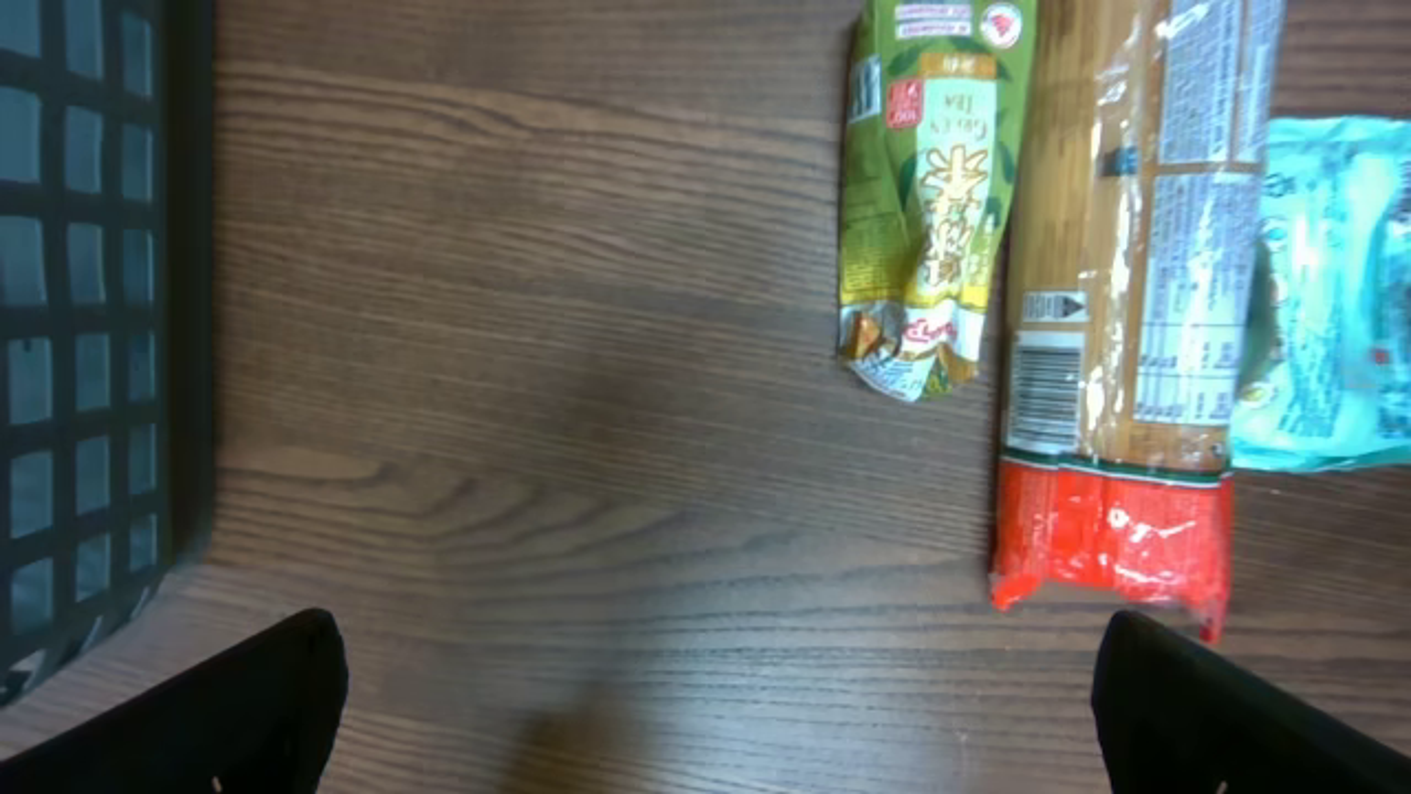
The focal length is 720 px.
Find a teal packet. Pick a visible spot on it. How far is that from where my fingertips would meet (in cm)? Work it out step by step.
Where the fingertips would meet: pixel (700, 653), depth ≈ 9.5 cm
Teal packet: pixel (1326, 395), depth ≈ 24.9 cm
Forward = object depth - fingertip depth = 24.9 - 9.5 = 15.4 cm
Right of the fingertips ≈ 21.8 cm
Down from the fingertips ≈ -3.5 cm
Straight-line distance = √(forward² + right² + down²) = √(15.4² + 21.8² + (-3.5)²) = 26.9 cm
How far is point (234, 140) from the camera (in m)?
0.303
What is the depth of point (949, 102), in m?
0.228
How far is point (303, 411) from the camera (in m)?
0.317
